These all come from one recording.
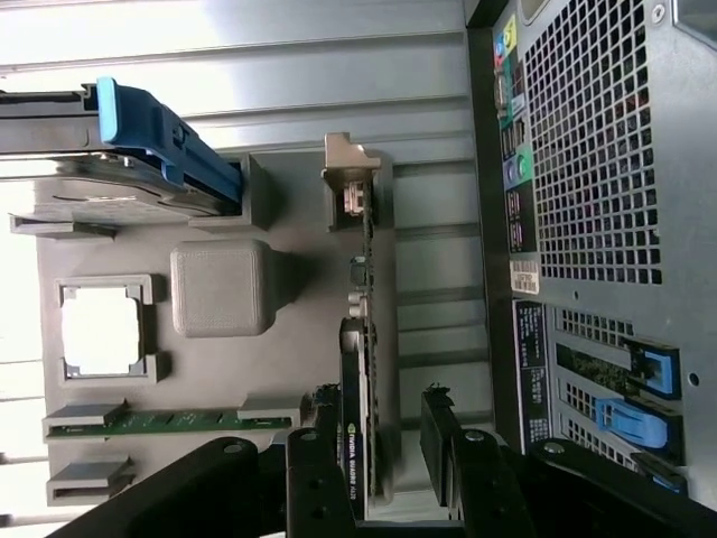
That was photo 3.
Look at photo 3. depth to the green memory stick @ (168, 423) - 25.2 cm
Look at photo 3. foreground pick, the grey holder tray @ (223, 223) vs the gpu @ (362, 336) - the gpu
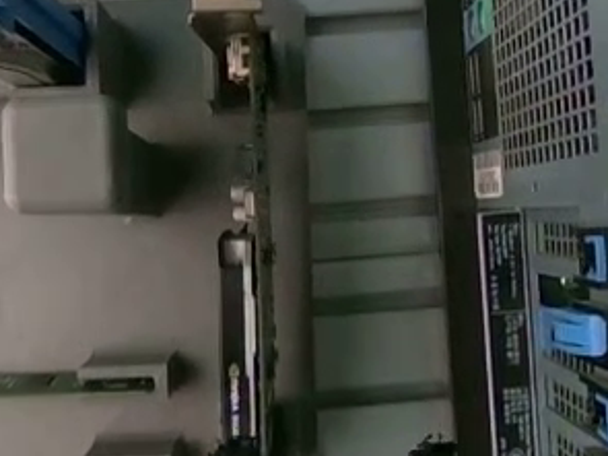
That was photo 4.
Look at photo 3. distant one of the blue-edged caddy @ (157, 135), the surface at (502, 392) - the surface at (502, 392)
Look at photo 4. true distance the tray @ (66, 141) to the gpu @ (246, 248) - 8.6 cm
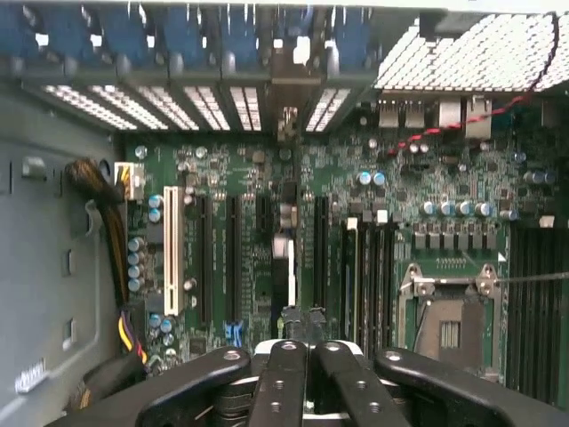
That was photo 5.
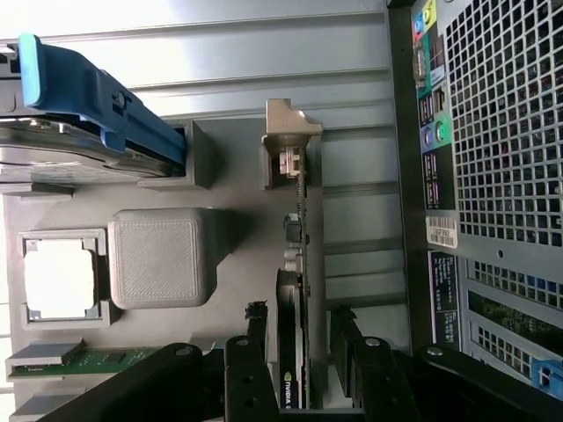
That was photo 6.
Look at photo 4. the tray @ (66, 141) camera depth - 19.9 cm
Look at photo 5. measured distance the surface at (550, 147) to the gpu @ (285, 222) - 21.2 cm
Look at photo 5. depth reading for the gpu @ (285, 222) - 19.0 cm
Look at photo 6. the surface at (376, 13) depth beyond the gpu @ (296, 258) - 7.8 cm
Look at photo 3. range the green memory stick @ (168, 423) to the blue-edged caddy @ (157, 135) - 18.7 cm
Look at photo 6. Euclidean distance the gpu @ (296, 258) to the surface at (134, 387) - 9.3 cm
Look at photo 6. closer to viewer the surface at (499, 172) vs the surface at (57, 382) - the surface at (499, 172)
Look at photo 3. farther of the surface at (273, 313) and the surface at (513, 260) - the surface at (513, 260)
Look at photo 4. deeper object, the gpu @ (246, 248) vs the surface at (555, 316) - the gpu @ (246, 248)
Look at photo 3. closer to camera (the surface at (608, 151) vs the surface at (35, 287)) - the surface at (608, 151)
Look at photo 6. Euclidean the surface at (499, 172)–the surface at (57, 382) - 29.7 cm
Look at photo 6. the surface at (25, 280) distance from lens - 23.2 cm
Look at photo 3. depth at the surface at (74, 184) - 13.7 cm
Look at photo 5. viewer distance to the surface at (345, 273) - 24.9 cm
